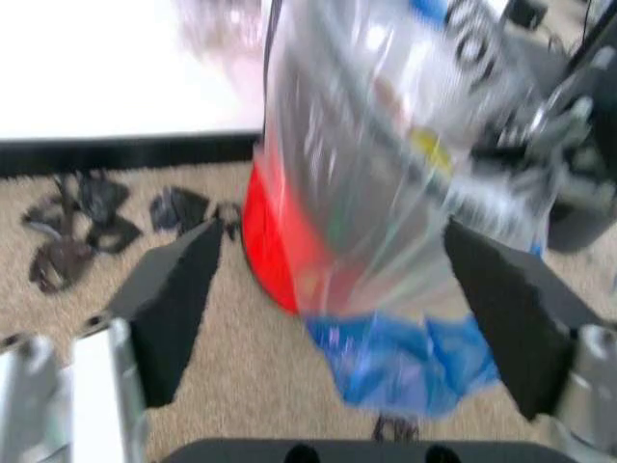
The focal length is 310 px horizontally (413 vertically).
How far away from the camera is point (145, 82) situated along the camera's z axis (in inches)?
17.33

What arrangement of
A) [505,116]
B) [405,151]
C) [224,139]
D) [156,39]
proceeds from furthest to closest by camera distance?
[224,139] > [156,39] > [505,116] > [405,151]

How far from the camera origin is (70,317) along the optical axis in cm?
39.0

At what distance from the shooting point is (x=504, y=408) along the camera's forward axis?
19.30 inches

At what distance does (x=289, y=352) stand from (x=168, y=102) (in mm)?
335

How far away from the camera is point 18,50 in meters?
0.365

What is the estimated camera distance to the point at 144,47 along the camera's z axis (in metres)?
0.409

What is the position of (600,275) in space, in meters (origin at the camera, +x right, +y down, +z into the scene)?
(0.686, 0.072, 0.728)

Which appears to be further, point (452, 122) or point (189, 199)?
point (189, 199)

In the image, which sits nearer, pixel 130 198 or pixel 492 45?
pixel 492 45

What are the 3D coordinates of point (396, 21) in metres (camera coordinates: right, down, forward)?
(0.097, -0.174, 0.339)

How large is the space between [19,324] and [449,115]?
525 millimetres

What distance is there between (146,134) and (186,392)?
30.4 cm

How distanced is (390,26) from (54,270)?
48.0 centimetres

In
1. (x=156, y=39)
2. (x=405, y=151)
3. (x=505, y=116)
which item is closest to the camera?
(x=405, y=151)

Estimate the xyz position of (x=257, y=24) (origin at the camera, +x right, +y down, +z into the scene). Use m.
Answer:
(-0.068, -0.217, 0.430)

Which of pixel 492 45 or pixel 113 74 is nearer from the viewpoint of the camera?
pixel 492 45

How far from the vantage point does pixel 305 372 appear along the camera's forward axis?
17.38 inches

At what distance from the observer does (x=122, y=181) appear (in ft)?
1.650

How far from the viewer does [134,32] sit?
1.300 ft

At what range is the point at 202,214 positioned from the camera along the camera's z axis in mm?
516

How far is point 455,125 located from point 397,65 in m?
0.081
